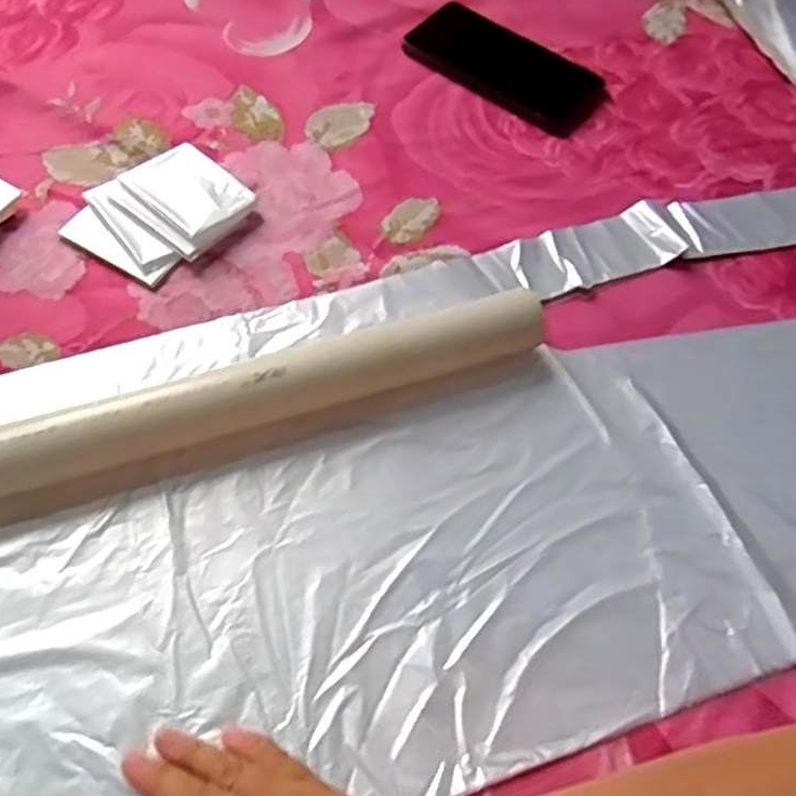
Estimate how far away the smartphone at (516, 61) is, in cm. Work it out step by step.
Opposite edges: (415, 26), (591, 116)
Physical size across the view ≈ 16.9 cm
Size in pixels = √((591 − 415)² + (116 − 26)²) = 198 px
Focal length ≈ 770 px
Distance = focal length × physical size / size in pixels = 770 × 16.9 / 198 = 65.7 cm
